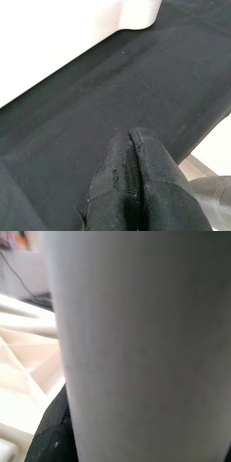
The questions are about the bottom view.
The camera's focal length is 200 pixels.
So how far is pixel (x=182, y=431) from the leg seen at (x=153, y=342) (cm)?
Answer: 2.7
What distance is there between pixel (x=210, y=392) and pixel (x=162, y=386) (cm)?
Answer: 1.3
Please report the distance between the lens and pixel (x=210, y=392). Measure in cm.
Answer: 5.1
